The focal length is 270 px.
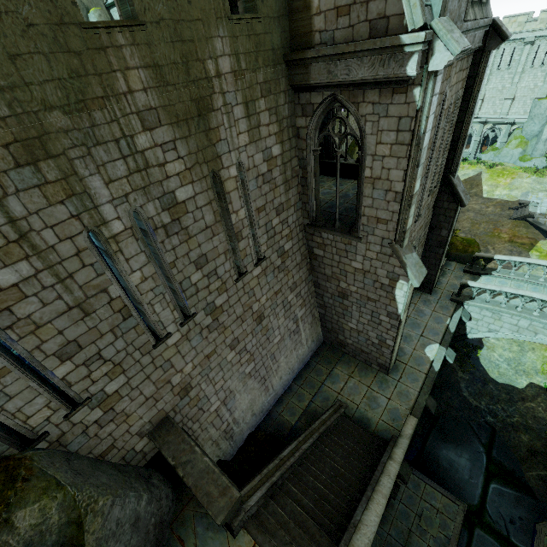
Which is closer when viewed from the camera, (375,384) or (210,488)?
(210,488)

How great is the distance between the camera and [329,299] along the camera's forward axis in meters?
13.1

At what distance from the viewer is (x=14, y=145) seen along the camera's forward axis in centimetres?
421

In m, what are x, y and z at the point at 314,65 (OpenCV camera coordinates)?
(1.10, -5.65, 7.43)

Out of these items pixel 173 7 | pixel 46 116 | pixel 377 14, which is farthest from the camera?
pixel 377 14

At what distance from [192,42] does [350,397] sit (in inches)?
545

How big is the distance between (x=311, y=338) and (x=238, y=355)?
17.2 ft

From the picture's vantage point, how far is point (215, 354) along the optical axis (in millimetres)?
9320

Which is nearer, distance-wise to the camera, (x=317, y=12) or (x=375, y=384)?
(x=317, y=12)

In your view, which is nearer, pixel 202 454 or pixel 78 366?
pixel 78 366

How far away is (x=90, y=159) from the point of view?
5.01 m

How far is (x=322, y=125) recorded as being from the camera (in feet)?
50.6

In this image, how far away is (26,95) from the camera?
413 cm

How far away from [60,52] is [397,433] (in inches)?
591

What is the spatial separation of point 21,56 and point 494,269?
22.3 meters

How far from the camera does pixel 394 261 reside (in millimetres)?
9570

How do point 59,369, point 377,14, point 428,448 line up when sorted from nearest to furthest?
point 59,369 → point 377,14 → point 428,448

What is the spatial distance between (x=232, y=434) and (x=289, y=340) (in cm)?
446

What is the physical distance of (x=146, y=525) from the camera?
245 inches

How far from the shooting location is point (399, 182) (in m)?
7.97

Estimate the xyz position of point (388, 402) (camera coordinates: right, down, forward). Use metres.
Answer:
(5.20, 5.86, 12.38)

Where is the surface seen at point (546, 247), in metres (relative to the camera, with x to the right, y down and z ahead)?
(27.13, -2.59, 27.17)

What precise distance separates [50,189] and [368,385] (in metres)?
13.7
